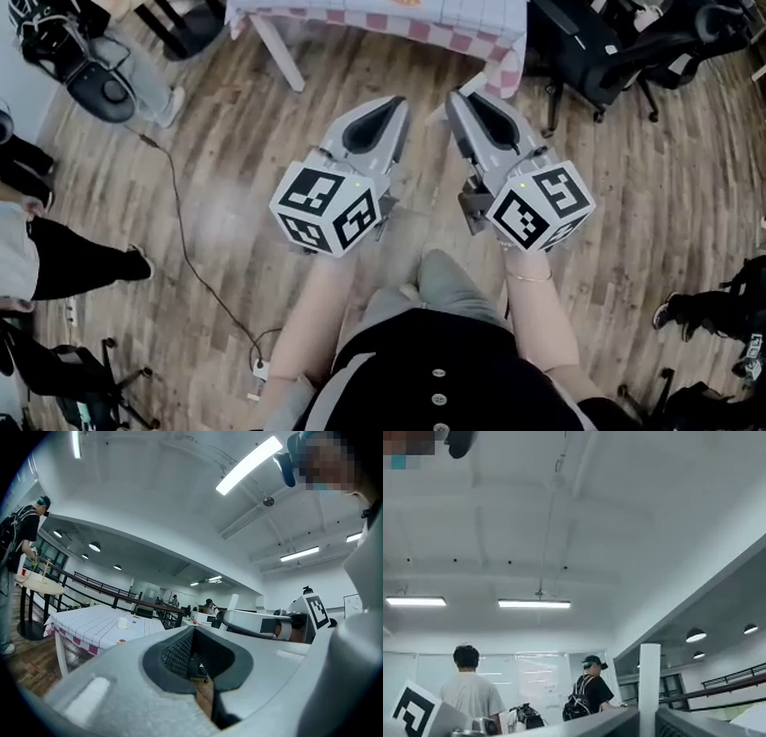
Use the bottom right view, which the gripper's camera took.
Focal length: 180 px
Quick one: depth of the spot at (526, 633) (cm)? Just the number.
403.7
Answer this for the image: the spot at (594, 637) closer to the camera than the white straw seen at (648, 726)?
No.
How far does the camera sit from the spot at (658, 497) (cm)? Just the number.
239.7
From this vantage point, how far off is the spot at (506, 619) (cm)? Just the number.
416.8
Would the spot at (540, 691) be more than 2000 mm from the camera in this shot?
Yes.
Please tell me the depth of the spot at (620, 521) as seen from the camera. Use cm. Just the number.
276.2
